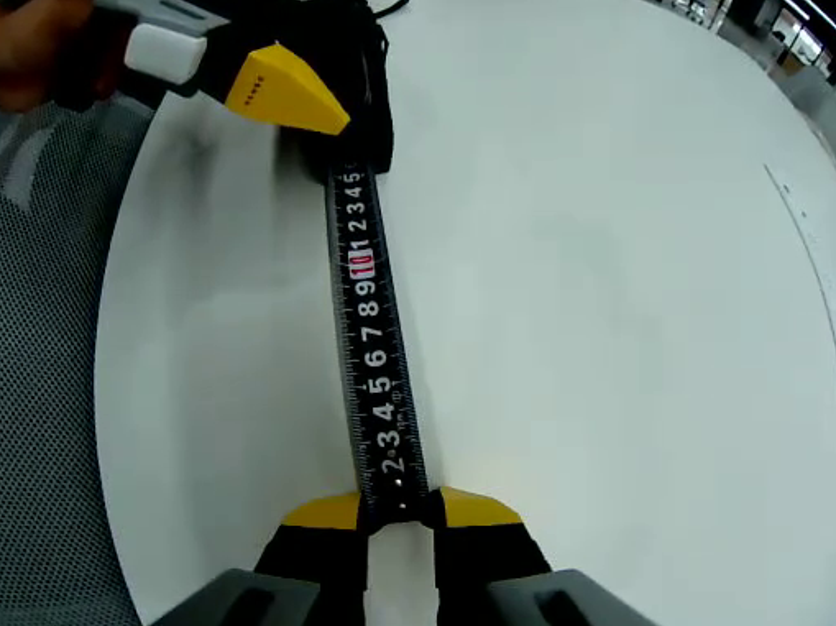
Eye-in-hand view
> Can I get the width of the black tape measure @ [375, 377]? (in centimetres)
2.2
